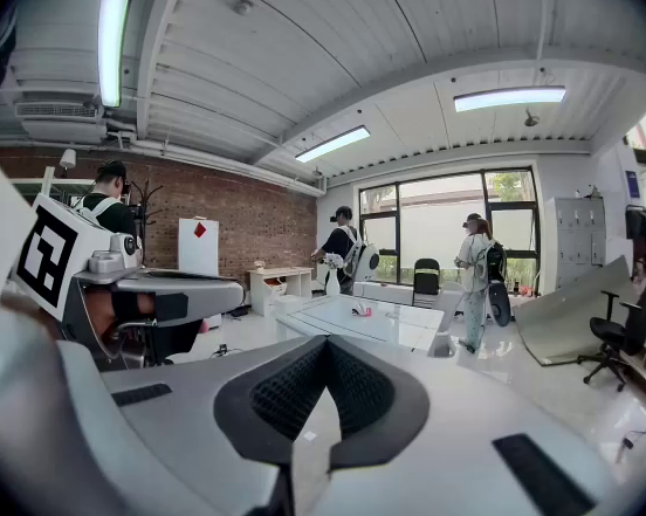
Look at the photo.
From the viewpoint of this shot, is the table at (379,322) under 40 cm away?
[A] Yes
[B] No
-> [B]
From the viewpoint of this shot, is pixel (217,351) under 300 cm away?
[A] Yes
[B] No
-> [A]
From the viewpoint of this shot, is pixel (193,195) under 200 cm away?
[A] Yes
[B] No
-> [B]
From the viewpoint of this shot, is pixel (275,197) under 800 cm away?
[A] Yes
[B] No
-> [A]
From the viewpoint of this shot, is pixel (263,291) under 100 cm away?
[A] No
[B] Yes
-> [A]
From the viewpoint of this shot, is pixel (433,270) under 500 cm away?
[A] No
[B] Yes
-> [B]
